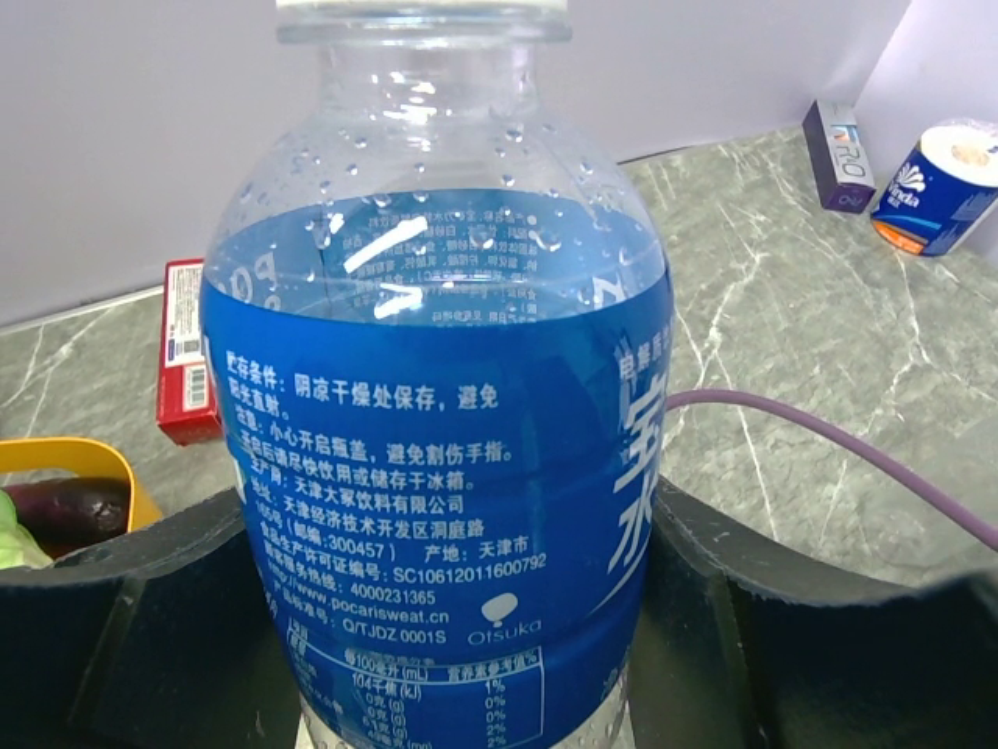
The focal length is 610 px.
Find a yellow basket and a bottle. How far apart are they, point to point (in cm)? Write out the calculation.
Yellow basket: pixel (88, 459), depth ≈ 40.9 cm
Bottle: pixel (438, 292), depth ≈ 6.4 cm
Gap across the image ≈ 27.9 cm
Depth gap = 40.9 - 6.4 = 34.5 cm
Straight-line distance = sqrt(gap across the image^2 + depth gap^2) = sqrt(27.9^2 + 34.5^2) = 44.4 cm
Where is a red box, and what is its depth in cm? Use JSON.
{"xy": [184, 401], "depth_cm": 50.8}
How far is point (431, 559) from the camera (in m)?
0.071
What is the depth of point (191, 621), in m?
0.076
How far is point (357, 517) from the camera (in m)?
0.069
